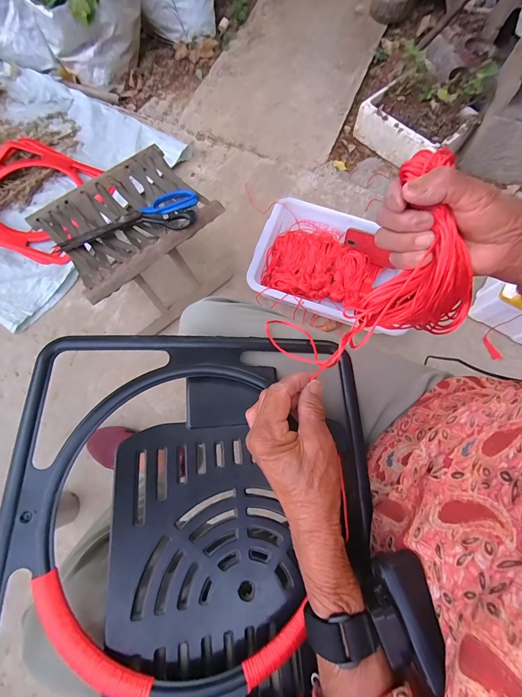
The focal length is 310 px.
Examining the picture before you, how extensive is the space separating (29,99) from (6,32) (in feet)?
0.737

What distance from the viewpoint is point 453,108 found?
102.5cm

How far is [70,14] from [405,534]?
1552 mm

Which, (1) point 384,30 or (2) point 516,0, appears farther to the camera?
(1) point 384,30

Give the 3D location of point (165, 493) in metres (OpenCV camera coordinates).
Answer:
(-0.091, 0.138, 0.297)

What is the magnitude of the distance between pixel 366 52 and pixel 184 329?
1.570 m

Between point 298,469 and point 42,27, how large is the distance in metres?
1.653

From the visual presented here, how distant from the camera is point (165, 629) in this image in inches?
10.28

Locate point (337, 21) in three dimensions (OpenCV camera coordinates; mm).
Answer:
(327, -1404, 1341)

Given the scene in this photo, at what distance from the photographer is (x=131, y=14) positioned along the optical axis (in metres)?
1.131

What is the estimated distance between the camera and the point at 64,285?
0.856 metres

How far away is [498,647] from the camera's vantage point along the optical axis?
155mm

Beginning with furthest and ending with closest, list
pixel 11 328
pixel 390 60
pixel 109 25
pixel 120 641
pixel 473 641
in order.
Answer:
1. pixel 390 60
2. pixel 109 25
3. pixel 11 328
4. pixel 120 641
5. pixel 473 641

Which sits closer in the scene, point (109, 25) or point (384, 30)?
point (109, 25)

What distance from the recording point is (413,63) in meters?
1.034

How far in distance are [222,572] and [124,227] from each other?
24.29 inches

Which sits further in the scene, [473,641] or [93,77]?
[93,77]

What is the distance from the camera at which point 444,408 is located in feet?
1.052

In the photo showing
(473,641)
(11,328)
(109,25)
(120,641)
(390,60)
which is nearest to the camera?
(473,641)

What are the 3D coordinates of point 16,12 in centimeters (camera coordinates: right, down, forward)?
(-83.0, -114.2, 106.0)

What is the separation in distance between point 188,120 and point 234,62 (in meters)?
0.345

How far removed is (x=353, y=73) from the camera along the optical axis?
1197 mm

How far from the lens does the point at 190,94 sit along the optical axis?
3.879 feet
